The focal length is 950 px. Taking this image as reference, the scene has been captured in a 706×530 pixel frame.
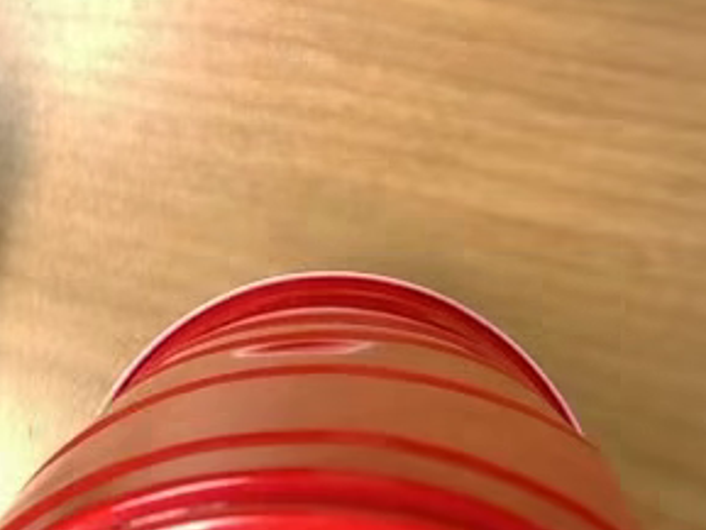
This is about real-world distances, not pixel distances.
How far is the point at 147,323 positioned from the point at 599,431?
0.312ft

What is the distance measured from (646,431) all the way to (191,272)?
0.098 metres

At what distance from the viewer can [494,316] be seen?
196 mm

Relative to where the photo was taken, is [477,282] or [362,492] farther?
[477,282]

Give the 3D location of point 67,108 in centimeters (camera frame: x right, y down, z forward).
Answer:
(-6.1, -3.3, 20.5)

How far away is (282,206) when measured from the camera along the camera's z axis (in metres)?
0.200

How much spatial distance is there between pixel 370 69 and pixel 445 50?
0.016 meters

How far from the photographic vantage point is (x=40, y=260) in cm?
20.0

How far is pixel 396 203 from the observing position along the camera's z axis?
0.200 metres

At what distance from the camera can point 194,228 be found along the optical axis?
0.657 ft

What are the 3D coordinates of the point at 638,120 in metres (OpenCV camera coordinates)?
(0.058, -0.029, 0.201)

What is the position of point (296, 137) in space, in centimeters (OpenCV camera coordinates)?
(-1.2, -2.6, 20.3)

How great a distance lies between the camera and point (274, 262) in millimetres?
199

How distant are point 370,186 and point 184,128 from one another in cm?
4.1

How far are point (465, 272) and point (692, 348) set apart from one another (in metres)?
0.048

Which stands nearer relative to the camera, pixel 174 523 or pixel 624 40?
pixel 174 523

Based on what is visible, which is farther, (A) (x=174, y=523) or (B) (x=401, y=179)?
(B) (x=401, y=179)

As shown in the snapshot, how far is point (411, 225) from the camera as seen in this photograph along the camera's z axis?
0.653ft

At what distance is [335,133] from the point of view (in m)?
0.202

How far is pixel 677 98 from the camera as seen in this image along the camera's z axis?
0.201 meters

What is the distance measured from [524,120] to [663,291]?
0.147 ft
